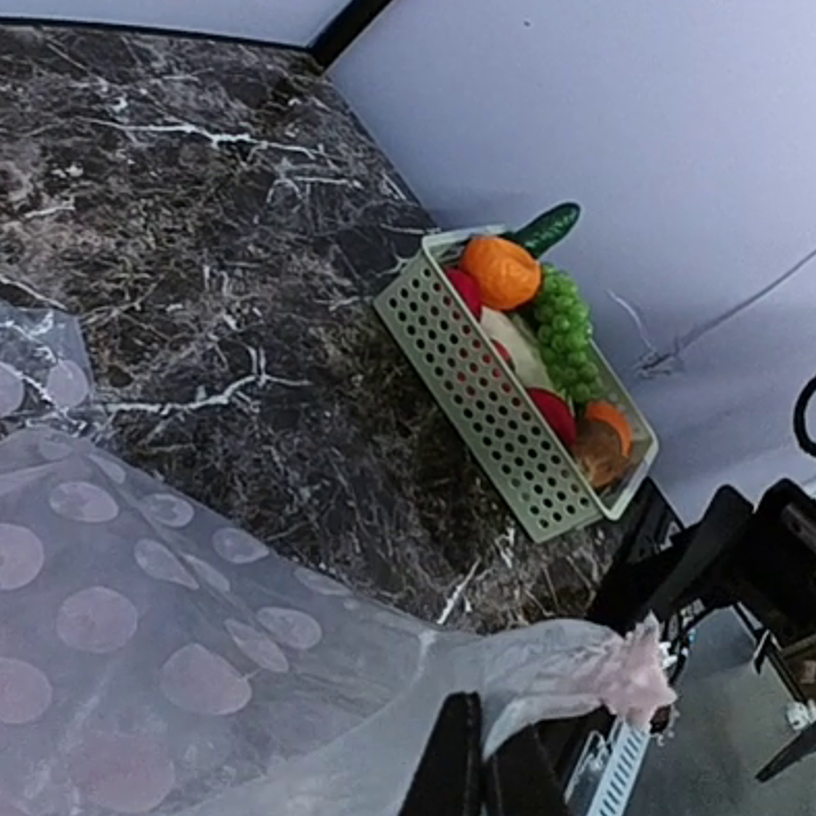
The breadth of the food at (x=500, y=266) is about 81 millimeters.
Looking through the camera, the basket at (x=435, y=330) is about 616 millimeters away.
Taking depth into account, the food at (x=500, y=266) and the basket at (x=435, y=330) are 92 millimeters apart.
